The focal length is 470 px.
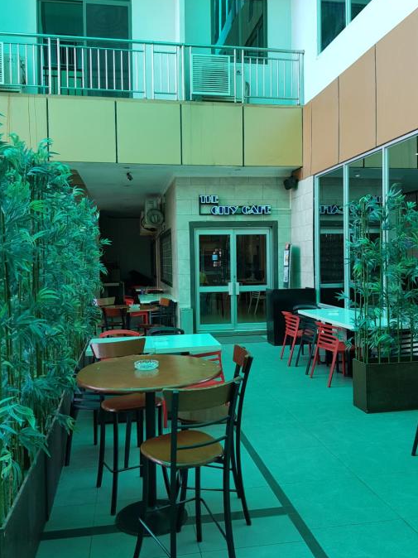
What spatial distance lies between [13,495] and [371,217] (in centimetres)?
404

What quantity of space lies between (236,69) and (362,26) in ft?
10.1

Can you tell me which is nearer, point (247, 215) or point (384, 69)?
point (384, 69)

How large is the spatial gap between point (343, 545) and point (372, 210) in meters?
3.31

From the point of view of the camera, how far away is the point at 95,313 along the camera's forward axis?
6.32m

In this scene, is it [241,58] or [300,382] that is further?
[241,58]

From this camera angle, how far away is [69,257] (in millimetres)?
3542

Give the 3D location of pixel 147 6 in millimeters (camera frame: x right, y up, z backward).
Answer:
(-1267, 5640, -9654)

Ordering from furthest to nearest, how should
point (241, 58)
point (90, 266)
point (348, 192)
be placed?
point (241, 58) > point (348, 192) > point (90, 266)

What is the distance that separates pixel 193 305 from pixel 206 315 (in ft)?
1.19

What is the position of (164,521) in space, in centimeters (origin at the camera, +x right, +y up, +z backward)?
(-26, -142, -280)

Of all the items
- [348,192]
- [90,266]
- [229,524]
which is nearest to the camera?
[229,524]

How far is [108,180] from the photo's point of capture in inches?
400

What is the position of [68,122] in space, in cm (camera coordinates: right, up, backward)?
(-238, 264, -792)

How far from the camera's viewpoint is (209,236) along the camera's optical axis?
9452mm

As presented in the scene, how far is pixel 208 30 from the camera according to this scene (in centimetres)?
972

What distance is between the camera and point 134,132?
26.8ft

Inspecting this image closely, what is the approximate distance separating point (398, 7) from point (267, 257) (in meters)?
5.06

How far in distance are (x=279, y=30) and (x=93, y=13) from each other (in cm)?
383

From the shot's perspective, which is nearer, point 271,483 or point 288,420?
point 271,483

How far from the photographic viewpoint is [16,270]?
2008mm

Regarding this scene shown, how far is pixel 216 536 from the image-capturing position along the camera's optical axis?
268 centimetres

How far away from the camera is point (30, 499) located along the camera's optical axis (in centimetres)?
241
